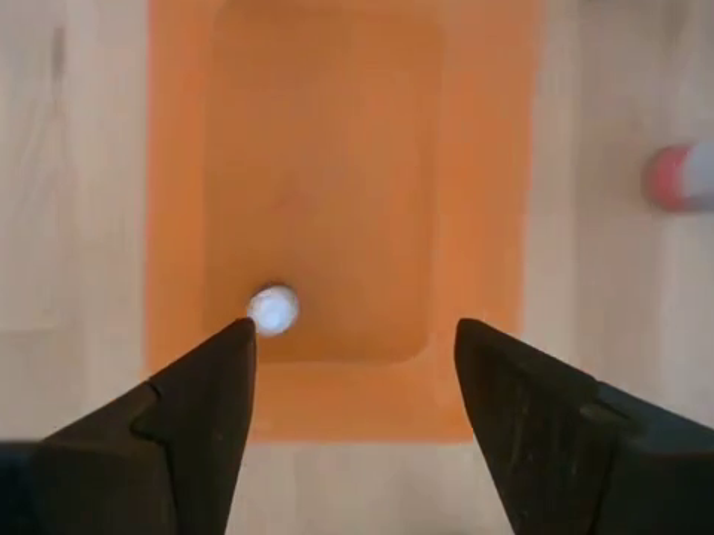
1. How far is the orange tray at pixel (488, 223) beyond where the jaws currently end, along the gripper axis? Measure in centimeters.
Approx. 12.8 cm.
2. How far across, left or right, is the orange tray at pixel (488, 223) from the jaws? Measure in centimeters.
Right: 7.0 cm.
